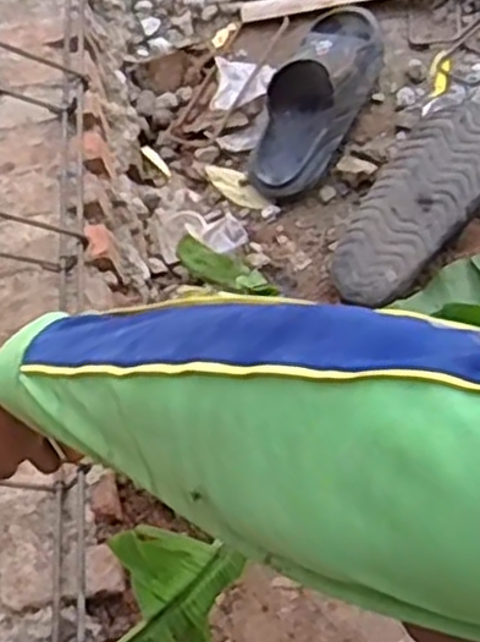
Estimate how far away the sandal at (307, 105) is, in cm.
107.8
